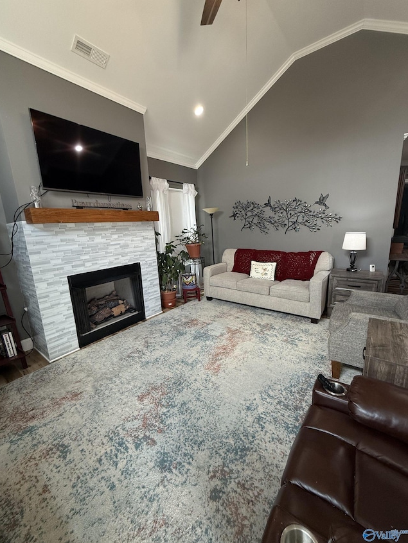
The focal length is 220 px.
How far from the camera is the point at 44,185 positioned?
6.88 feet

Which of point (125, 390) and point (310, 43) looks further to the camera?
point (310, 43)

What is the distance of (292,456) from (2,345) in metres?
2.60

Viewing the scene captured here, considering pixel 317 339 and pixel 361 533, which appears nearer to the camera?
pixel 361 533

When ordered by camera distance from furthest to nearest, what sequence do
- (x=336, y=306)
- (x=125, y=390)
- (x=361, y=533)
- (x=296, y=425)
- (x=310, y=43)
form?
(x=310, y=43) > (x=336, y=306) > (x=125, y=390) > (x=296, y=425) > (x=361, y=533)

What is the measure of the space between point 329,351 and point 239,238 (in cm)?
279

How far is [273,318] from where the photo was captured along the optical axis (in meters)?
3.03

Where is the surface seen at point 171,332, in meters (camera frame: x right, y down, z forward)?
(-0.41, 0.77, 2.74)

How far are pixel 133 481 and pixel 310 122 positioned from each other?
173 inches

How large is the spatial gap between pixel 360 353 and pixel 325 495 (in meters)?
1.37

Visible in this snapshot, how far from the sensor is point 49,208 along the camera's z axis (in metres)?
2.04

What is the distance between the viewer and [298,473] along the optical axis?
2.54 ft

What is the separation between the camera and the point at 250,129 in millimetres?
3779

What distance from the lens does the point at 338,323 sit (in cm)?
187

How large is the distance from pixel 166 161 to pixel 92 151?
1.74 m

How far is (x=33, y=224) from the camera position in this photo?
2.04 meters

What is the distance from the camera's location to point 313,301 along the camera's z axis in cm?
277

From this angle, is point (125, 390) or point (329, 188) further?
point (329, 188)

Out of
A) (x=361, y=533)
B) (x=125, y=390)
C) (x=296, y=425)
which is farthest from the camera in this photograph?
(x=125, y=390)

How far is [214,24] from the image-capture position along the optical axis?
2.37 metres

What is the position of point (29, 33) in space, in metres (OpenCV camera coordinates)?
(-1.47, -2.01, 1.83)

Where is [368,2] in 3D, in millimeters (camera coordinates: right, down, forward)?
(1785, -2926, 2359)

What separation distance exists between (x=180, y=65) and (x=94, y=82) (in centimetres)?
105
